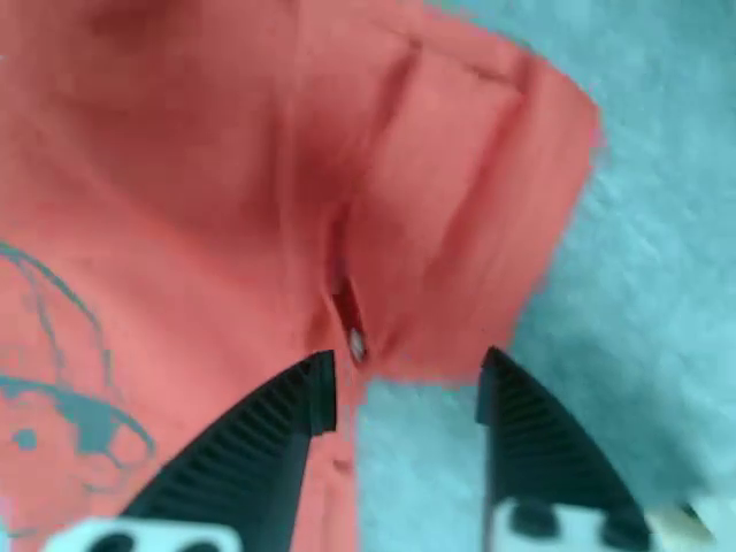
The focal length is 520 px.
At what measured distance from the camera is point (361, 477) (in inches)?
8.38

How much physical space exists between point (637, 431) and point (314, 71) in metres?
0.171

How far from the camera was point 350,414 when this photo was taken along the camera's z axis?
0.666 ft

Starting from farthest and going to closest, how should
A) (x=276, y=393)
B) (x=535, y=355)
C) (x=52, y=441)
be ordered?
(x=52, y=441) → (x=535, y=355) → (x=276, y=393)

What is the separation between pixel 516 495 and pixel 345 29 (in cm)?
13.3

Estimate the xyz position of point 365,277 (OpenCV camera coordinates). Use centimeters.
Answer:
(0.0, 0.0, 18.1)

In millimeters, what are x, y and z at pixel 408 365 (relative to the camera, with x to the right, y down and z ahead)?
(16, 33, 193)

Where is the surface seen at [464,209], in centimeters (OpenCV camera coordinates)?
(3.2, -2.2, 16.9)

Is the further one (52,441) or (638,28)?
(52,441)

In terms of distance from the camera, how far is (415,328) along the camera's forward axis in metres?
0.186

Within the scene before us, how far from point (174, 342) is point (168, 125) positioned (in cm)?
8.0

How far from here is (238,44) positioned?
0.515 ft

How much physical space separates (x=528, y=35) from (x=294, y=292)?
0.111m

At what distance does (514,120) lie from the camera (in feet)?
0.514

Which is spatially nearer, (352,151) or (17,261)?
(352,151)

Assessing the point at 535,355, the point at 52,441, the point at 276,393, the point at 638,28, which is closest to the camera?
the point at 276,393

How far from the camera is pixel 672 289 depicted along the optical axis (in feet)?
0.577

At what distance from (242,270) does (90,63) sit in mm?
79

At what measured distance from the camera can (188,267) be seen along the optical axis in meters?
0.185

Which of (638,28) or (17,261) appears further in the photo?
(17,261)

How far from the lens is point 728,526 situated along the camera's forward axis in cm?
19.7

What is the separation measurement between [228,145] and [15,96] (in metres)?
0.070

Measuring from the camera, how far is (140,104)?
0.165m
